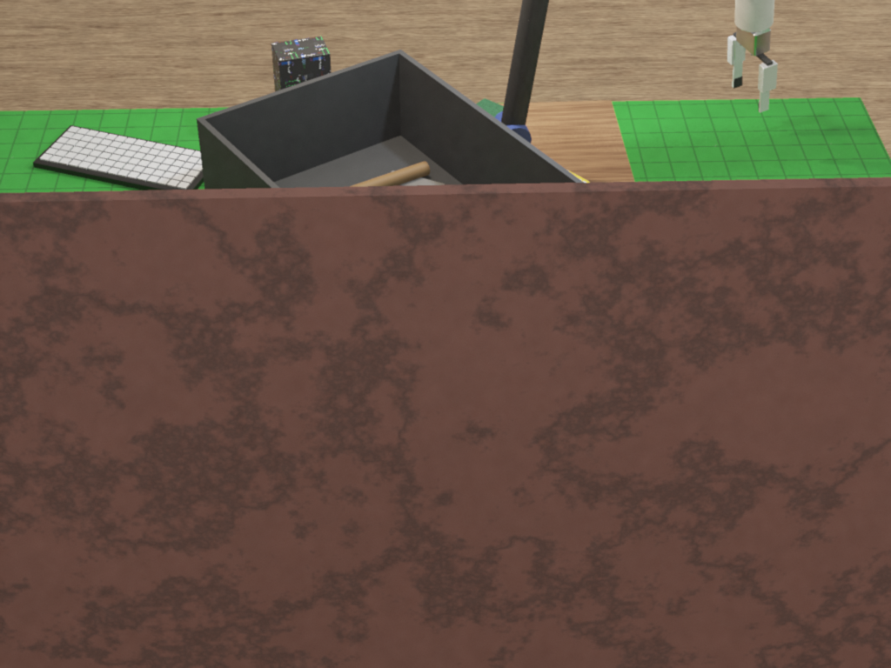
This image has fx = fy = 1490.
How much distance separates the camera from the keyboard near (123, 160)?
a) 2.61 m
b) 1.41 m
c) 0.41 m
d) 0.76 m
a
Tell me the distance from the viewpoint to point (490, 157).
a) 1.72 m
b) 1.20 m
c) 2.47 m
c
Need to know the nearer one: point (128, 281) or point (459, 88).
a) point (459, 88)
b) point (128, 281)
b
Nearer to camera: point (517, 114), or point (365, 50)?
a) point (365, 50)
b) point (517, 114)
b
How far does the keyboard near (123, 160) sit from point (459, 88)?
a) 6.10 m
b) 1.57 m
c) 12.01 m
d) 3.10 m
b
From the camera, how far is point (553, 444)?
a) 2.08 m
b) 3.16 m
a
